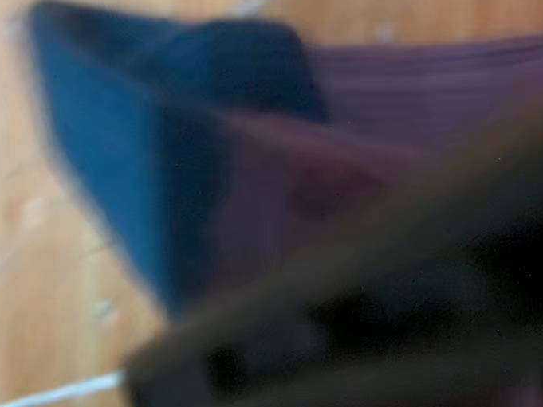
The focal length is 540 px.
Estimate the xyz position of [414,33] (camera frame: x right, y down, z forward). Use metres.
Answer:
(0.028, -0.031, 0.101)

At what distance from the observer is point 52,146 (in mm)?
87

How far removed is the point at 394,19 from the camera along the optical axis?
99mm

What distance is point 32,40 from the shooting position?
8.3cm

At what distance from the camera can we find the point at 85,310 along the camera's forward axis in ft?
0.31

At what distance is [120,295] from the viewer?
3.71 inches

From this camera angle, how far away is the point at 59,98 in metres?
0.08

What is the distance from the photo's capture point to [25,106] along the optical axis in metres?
0.09

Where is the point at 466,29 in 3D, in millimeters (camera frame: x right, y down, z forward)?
(40, -33, 104)

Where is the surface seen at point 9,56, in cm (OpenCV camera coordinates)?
(-3.9, -2.1, 8.3)

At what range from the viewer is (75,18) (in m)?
0.08

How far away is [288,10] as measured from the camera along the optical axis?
3.66 inches
